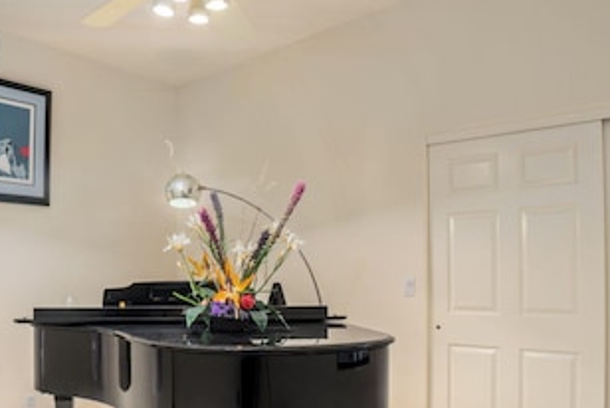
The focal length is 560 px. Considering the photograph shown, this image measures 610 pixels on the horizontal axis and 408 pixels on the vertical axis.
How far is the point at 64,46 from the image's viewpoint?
3.97 metres

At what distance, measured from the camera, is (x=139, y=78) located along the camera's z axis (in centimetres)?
456

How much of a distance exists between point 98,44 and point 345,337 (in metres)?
2.91

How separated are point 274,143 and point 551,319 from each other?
215 cm

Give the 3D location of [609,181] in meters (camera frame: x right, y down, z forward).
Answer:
(1.46, -0.09, 2.93)

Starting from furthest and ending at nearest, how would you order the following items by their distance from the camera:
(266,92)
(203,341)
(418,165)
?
(266,92), (418,165), (203,341)

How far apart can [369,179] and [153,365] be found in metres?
2.11

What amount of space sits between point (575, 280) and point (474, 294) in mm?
507

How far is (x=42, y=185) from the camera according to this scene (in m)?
3.77

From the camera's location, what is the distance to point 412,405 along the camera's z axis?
10.9 feet

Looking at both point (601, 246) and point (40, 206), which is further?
point (40, 206)

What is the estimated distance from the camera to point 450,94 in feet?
11.2

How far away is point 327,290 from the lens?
3.76 metres

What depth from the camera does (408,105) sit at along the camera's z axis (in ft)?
11.7

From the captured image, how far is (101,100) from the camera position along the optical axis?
427 centimetres

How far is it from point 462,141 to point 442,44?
22.8 inches

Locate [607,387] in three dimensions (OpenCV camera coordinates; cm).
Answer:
(146, 91, 280)

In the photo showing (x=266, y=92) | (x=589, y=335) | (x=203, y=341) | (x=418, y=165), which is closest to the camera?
(x=203, y=341)

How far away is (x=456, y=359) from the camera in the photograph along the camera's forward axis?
322 cm

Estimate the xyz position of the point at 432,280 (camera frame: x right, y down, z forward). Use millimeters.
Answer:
(735, 463, 3359)

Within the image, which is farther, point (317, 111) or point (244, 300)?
point (317, 111)

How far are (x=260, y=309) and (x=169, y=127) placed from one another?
2.92m

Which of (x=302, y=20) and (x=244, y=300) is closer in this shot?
(x=244, y=300)
